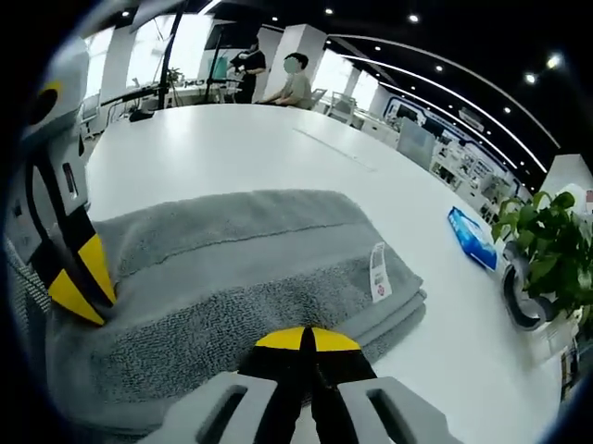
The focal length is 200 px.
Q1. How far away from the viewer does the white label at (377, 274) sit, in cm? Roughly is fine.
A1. About 15 centimetres.

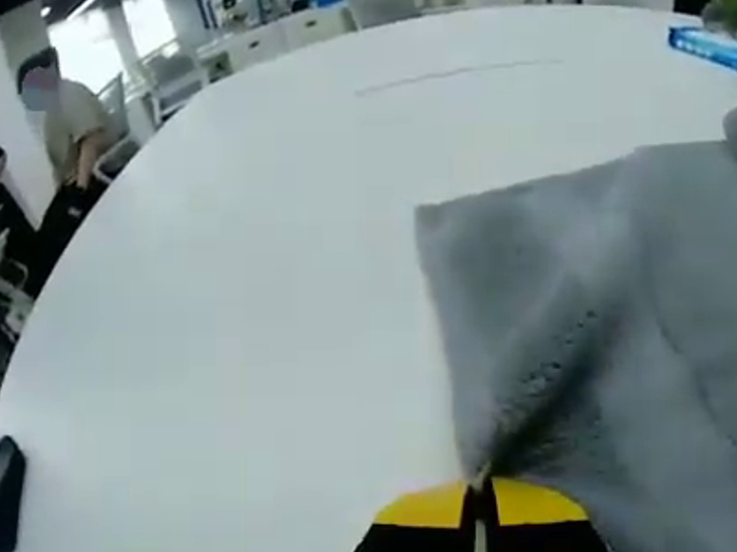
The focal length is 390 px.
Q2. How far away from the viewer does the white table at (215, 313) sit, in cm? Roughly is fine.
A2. About 22 centimetres.

